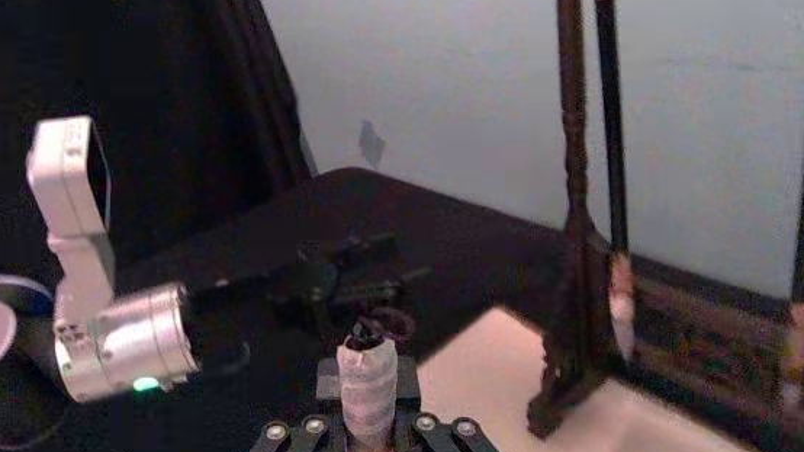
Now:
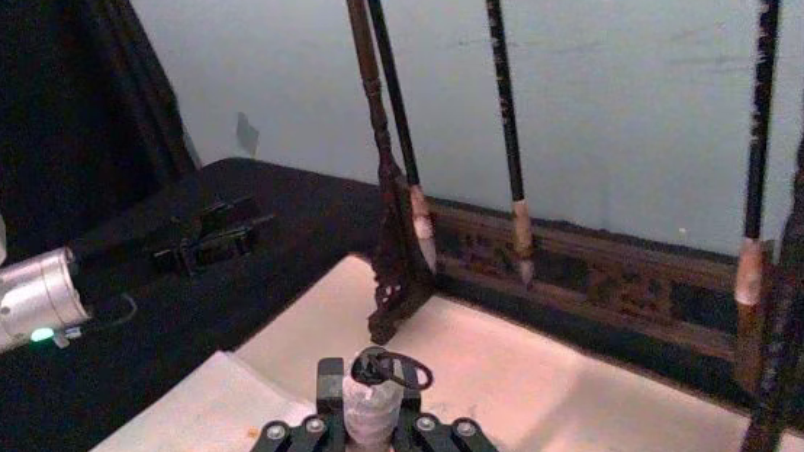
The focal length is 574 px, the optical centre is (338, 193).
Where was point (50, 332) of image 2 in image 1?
[153, 381]
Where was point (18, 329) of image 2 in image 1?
[119, 376]
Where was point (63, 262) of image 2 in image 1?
[174, 302]
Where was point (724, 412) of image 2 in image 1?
out of view
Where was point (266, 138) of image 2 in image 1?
[394, 151]
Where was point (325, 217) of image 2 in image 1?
[462, 253]
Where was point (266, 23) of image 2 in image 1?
[409, 27]
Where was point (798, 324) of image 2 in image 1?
out of view
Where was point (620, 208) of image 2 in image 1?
out of view
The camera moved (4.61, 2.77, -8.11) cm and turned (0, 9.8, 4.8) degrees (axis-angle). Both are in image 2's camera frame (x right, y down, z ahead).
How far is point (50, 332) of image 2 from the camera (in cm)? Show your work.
In image 1: (153, 381)
Lens distortion: small
Without the rotation = (153, 381) rotated by (0, -9.8, -4.8) degrees = (55, 415)
Parallax in y = 415 − 332 = 83 px
Pixels from centre = 415 − 193 = 222 px
Depth = (focal length × move down − pixels from centre × move ahead) / parallax = (574 × 2.77 − 222 × (-8.11)) / 83 = (1589.98 − (-1800.42)) / 83 = 3390.4 / 83 = 40.8 cm
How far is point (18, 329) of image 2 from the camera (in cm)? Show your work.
In image 1: (119, 376)
Lens distortion: small
Without the rotation = (119, 376) rotated by (0, -9.8, -4.8) degrees = (16, 415)
Parallax in y = 415 − 329 = 86 px
Pixels from centre = 415 − 193 = 222 px
Depth = (focal length × move down − pixels from centre × move ahead) / parallax = (574 × 2.77 − 222 × (-8.11)) / 86 = (1589.98 − (-1800.42)) / 86 = 3390.4 / 86 = 39.4 cm
